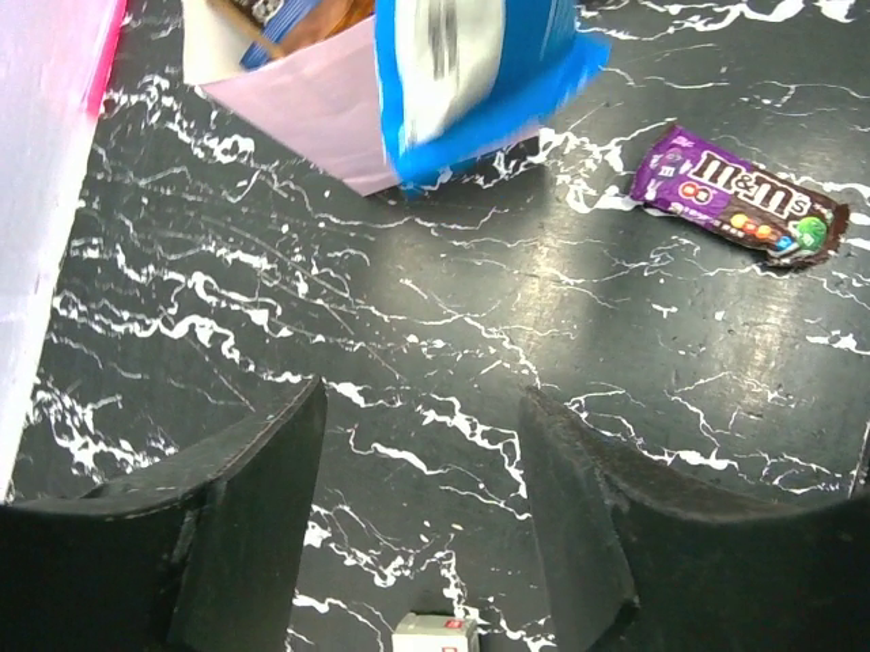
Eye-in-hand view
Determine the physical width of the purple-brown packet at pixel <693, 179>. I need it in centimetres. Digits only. 5.0
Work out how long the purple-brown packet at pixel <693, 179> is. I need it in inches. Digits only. 5.1
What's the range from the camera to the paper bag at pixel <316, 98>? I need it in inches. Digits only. 10.7
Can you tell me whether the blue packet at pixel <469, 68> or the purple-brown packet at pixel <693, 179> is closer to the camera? blue packet
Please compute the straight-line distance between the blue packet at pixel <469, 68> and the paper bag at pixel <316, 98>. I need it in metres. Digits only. 0.173
